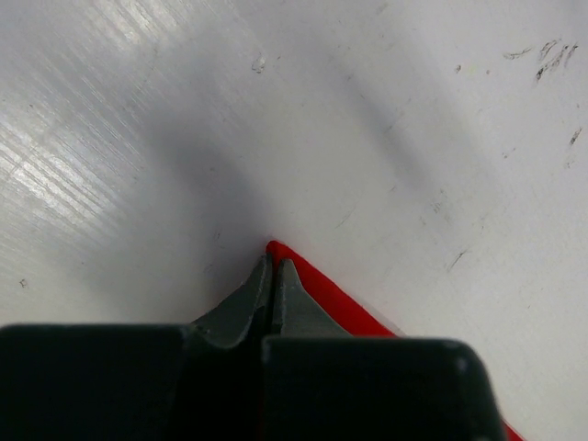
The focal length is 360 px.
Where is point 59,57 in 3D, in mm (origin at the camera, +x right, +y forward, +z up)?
(-72, 109, 51)

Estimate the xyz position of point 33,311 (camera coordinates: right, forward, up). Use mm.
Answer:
(-97, 133, -33)

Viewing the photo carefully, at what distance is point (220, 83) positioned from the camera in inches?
4.97

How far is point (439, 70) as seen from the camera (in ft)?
0.497

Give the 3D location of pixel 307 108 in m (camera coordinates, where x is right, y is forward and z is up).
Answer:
(0.006, 0.139, 0.044)

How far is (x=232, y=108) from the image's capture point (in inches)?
5.14

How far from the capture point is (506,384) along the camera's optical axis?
0.836 feet

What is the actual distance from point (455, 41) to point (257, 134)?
0.304ft

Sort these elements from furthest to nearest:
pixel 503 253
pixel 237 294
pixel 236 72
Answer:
pixel 503 253
pixel 236 72
pixel 237 294

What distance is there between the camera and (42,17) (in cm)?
10.5

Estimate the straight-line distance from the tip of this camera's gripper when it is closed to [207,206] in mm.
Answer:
38

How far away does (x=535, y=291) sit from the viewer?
0.227m

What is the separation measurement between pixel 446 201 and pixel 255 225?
9.6cm

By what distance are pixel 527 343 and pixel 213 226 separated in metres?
0.233

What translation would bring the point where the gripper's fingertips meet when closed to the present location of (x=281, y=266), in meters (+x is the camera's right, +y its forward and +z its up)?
(0.002, -0.020, 0.002)

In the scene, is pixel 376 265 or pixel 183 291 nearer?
pixel 183 291

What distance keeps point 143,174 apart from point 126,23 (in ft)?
0.158

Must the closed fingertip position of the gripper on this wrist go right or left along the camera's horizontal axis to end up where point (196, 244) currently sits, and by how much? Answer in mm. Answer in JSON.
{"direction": "left", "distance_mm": 33}

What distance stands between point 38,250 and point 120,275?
29 mm

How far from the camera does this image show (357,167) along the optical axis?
0.155m

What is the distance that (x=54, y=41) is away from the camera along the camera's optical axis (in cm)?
10.8

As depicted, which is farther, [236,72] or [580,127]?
[580,127]

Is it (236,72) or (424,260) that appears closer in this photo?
(236,72)

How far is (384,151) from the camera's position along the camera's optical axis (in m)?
0.157

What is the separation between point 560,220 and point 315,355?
0.238 m

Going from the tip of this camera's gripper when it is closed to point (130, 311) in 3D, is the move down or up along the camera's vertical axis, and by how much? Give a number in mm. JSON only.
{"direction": "down", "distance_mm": 18}

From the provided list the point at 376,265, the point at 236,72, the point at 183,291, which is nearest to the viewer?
the point at 236,72
